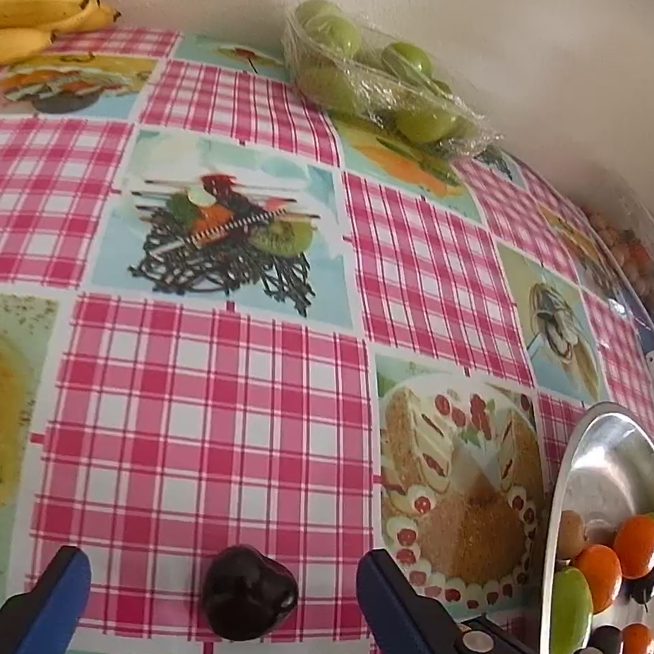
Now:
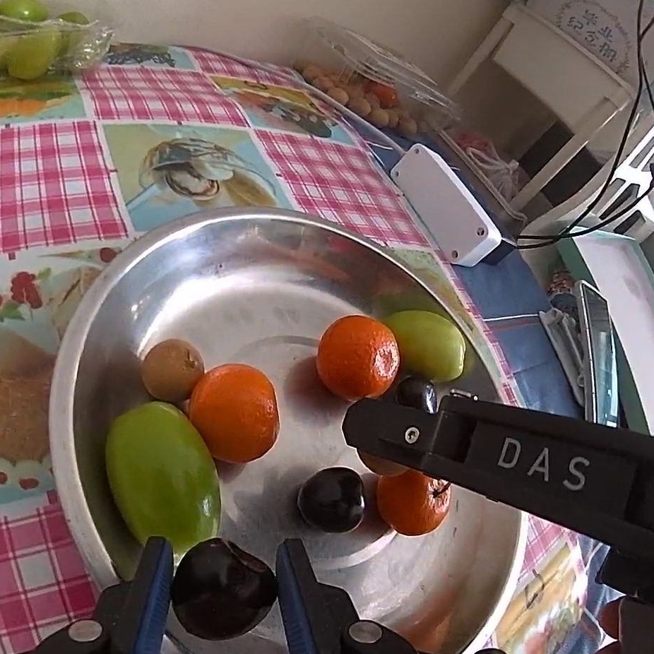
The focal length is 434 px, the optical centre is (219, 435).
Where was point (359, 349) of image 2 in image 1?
[643, 545]
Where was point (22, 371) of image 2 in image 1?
[477, 499]
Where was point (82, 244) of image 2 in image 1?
[510, 384]
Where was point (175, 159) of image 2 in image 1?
[546, 308]
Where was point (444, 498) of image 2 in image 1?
out of view
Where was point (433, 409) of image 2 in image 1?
out of view
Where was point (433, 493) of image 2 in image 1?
out of view
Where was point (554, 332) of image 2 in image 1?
out of view
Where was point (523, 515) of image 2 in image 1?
out of view
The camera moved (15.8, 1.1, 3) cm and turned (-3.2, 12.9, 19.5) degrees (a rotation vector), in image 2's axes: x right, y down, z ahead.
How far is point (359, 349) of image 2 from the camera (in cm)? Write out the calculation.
Same point in image 1: (643, 545)
Lens distortion: too large to triangulate
Estimated depth ≈ 17.7 cm
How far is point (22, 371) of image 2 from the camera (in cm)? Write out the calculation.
Same point in image 1: (477, 499)
Lens distortion: too large to triangulate
Estimated depth ≈ 16.2 cm
